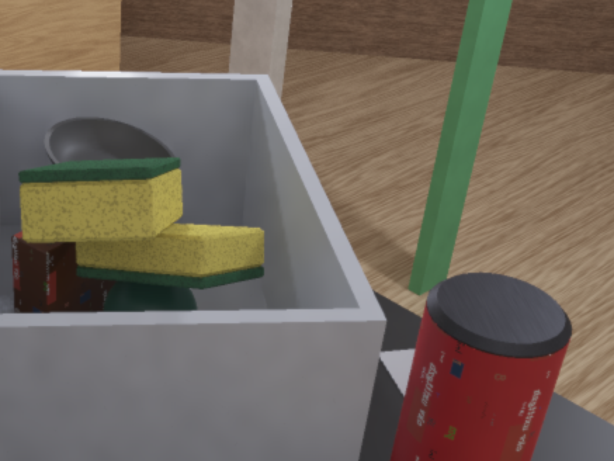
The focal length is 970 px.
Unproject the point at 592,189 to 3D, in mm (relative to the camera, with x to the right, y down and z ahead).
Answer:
(739, -107, 2652)

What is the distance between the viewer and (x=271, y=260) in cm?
63.6

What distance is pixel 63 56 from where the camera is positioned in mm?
1810

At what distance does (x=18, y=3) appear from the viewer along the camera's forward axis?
5.535 ft

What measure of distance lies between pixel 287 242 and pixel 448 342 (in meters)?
0.171

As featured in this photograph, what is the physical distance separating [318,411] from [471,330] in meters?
0.081

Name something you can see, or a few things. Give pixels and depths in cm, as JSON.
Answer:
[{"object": "can", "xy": [475, 402], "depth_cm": 45.0}, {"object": "sponge", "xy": [100, 200], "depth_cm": 46.9}]

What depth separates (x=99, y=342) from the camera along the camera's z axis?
0.416 m

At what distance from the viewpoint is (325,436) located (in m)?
0.472

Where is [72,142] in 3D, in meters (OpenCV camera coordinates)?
(-0.155, -0.058, 0.636)

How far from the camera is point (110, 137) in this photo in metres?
0.653

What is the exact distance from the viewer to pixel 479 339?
43.8 cm

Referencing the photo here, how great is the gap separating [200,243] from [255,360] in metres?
0.076

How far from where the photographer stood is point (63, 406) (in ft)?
1.412
